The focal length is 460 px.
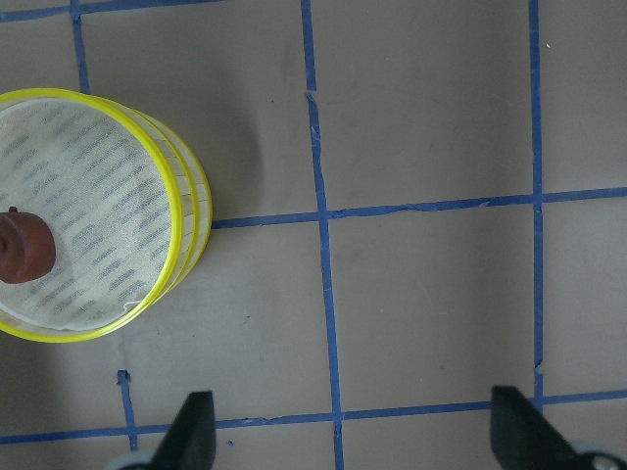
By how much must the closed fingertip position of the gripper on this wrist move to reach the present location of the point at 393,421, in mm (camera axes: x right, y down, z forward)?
(80, 163, 379)

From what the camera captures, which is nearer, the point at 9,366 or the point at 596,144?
the point at 596,144

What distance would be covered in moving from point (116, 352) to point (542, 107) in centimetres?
54.9

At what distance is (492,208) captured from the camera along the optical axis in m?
0.50

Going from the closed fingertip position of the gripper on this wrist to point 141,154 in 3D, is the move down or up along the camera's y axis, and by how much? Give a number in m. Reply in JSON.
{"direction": "up", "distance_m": 0.130}

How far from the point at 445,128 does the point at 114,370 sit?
467 mm

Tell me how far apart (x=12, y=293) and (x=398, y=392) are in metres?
0.42

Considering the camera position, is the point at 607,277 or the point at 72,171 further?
the point at 607,277

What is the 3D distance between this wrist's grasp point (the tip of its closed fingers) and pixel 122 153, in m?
0.34

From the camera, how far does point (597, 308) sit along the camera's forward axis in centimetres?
51.8

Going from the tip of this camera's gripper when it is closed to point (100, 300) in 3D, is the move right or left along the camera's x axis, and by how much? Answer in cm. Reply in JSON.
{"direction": "left", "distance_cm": 21.5}

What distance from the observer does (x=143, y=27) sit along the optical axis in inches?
18.85

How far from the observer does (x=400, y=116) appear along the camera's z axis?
0.49m

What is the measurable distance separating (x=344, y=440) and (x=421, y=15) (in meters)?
0.48

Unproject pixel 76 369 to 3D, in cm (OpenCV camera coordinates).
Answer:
(-28.0, 15.8, 53.3)

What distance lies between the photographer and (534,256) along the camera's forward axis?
510 millimetres

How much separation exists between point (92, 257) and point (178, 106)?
182 millimetres

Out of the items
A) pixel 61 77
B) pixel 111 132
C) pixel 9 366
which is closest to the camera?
pixel 111 132

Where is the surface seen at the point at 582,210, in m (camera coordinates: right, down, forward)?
(0.295, -0.028, 0.502)

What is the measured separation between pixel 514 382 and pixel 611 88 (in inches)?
13.48

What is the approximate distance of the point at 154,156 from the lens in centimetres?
37.4

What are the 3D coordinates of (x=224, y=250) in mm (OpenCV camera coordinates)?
(-102, 17, 512)

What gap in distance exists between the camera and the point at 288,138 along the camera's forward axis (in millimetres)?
494

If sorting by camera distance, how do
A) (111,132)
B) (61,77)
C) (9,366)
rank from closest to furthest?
1. (111,132)
2. (61,77)
3. (9,366)

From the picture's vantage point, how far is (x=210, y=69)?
485 millimetres

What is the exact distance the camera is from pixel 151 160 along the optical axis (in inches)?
16.18
